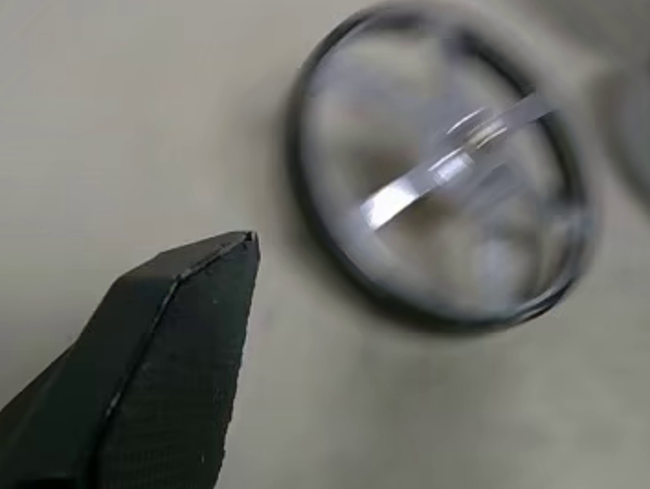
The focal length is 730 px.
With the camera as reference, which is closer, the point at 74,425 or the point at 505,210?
the point at 74,425

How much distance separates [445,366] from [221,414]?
0.231 feet

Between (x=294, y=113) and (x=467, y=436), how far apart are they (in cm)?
7.5

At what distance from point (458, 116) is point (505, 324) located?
5.1cm

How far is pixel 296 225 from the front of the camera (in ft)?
0.53

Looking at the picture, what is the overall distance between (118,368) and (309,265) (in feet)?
0.29

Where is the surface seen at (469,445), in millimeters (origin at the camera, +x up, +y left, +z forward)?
(-39, -28, 140)

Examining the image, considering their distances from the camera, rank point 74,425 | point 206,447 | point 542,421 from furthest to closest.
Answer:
point 542,421
point 206,447
point 74,425

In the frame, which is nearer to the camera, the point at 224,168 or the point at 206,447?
the point at 206,447

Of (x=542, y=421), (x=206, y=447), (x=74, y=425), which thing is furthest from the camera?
(x=542, y=421)

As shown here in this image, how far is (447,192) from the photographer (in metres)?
0.17

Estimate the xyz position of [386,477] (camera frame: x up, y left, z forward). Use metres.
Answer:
(-0.040, -0.011, 0.129)

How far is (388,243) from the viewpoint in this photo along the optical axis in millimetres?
159

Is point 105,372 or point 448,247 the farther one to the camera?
point 448,247

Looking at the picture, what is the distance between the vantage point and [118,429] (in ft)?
0.21

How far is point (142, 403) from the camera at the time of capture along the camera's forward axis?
0.07 m

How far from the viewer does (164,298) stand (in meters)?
0.08

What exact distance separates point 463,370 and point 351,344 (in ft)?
0.08

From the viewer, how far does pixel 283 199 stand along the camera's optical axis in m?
0.16

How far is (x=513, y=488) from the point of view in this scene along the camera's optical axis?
137mm

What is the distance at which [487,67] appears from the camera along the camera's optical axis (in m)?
0.19

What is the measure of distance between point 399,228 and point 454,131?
0.090ft

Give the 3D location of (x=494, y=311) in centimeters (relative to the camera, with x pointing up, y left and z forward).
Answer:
(-1.5, -3.7, 15.8)
